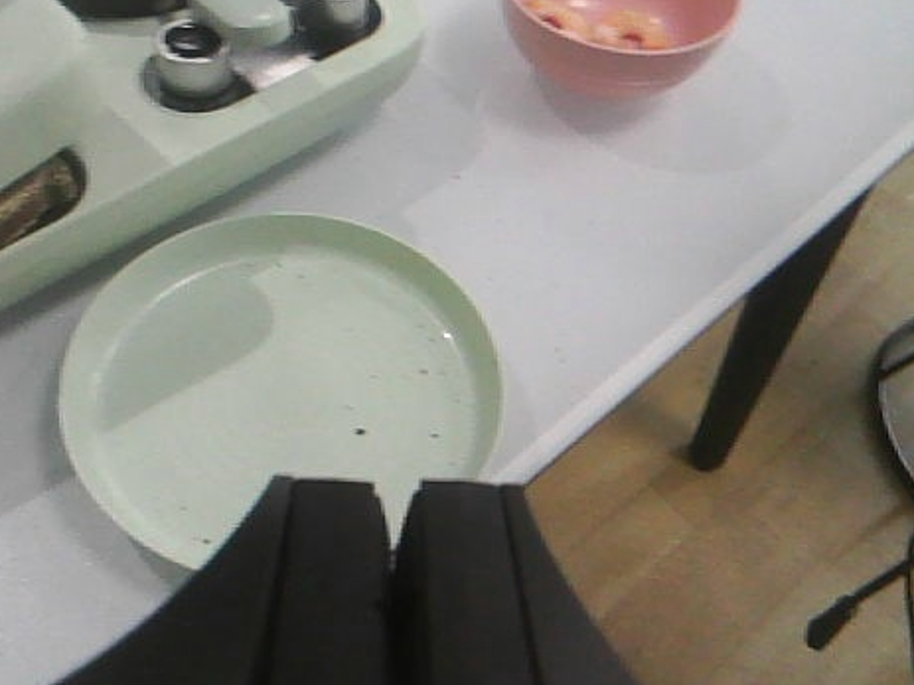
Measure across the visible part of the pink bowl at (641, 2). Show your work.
True size ≈ 13.1 cm
Edges: (504, 2), (739, 2)
Apparent size = 739 - 504 = 235 px
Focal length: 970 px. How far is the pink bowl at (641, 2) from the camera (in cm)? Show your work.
Distance = focal length · true size / apparent size = 970 · 13.1 / 235 = 54.1 cm
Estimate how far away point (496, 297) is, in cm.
47.0
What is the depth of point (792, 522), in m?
1.292
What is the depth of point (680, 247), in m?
0.498
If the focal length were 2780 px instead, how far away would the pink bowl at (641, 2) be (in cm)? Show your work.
Distance = focal length · true size / apparent size = 2780 · 13.1 / 235 = 155.0 cm
